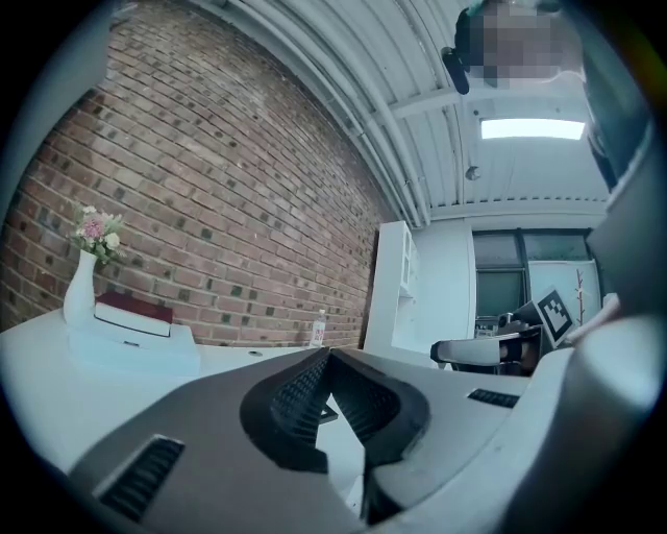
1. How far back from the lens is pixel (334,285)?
About 1.08 m.
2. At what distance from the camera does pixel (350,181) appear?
1.27 m or so.
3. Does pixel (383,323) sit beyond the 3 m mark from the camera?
no
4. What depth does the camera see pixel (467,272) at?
I'd estimate 1.91 m.
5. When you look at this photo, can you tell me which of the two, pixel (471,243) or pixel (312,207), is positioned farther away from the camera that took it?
Probably pixel (471,243).
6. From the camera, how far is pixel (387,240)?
That's 1.50 m.
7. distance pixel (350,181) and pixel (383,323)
About 1.26 m apart.
